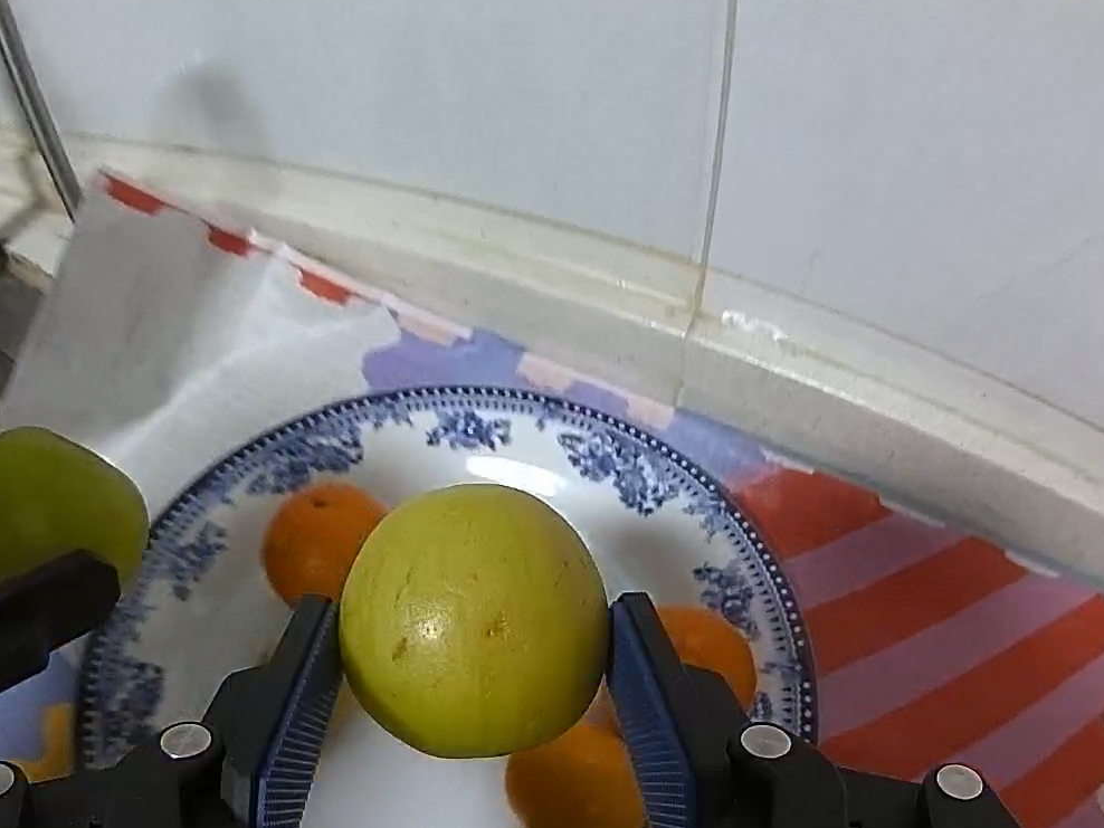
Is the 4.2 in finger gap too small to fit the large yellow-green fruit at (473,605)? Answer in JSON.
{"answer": false}
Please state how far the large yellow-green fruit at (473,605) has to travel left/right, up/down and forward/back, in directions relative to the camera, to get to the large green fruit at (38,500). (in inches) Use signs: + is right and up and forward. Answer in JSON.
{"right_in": -3.8, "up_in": 0.4, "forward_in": 1.3}
